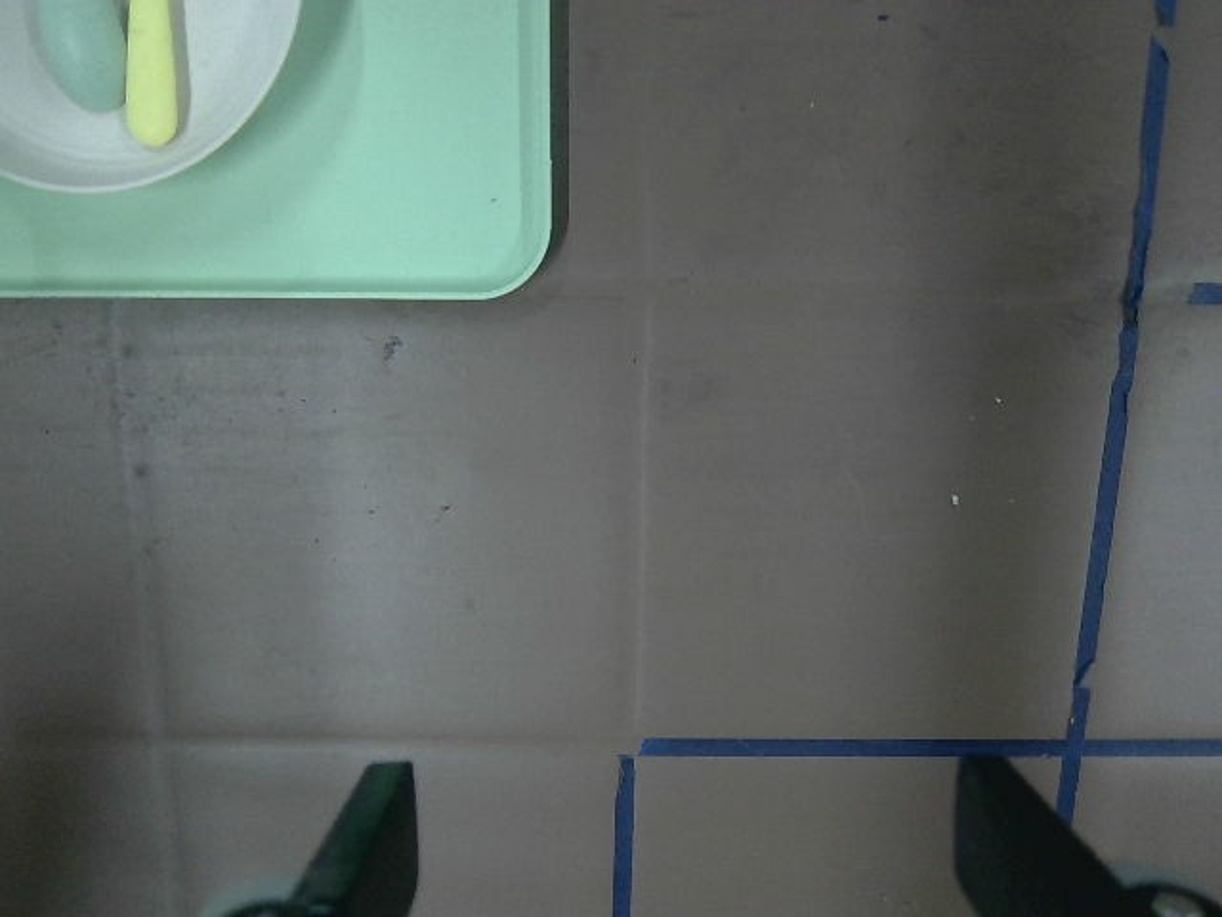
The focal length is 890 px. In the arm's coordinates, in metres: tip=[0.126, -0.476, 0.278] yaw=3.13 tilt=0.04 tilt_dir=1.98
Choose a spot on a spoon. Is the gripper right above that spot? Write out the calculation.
Spoon: at (149, 27)
Going straight down, the gripper lands at: (635, 500)
Error right in the image ~ -0.205 m
Error up in the image ~ 0.218 m
Image right, in the arm's axes = (cos(yaw), sin(yaw)) = (cos(3.13), sin(3.13)) = (-1.000, 0.012)
Image up, in the arm's axes = (-sin(yaw), cos(yaw)) = (-0.012, -1.000)
Move = error right * image right + error up * image up = -0.205 * (-1.000, 0.012) + 0.218 * (-0.012, -1.000) = (0.202, -0.220) m
Target = tip + move = (0.126, -0.476) + (0.202, -0.220) = (0.328, -0.696) m
Distance to move = sqrt(0.202**2 + (-0.220)**2) = 0.299 m
Lined up (within 0.02 m)? 0.299 >= 0.02, so no
